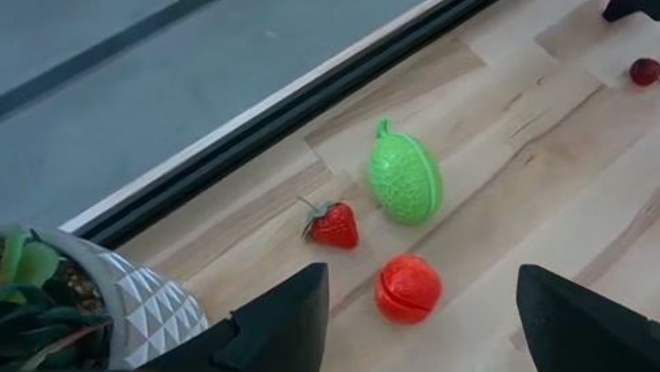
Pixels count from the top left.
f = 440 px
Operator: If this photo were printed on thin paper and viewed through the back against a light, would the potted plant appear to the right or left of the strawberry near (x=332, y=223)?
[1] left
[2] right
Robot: [2]
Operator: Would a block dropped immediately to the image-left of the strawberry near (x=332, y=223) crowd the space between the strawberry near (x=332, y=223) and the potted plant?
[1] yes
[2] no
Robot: [1]
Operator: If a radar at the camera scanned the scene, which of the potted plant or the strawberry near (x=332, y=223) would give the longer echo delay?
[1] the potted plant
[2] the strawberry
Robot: [2]
